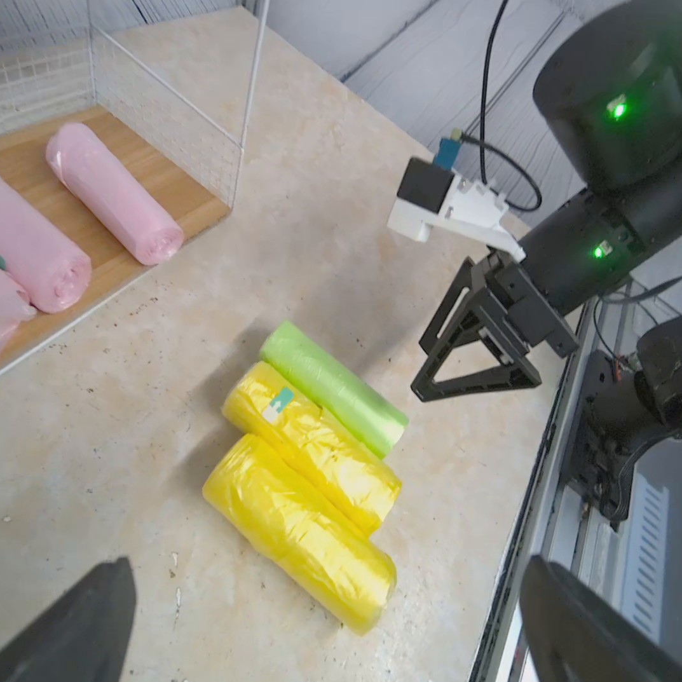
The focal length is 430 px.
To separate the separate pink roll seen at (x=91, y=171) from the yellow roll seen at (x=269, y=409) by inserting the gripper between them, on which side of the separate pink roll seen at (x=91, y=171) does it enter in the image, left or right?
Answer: right
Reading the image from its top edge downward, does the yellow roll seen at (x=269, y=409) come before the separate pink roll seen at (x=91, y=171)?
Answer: no
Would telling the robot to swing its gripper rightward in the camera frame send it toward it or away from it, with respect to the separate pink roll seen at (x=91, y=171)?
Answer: away from it
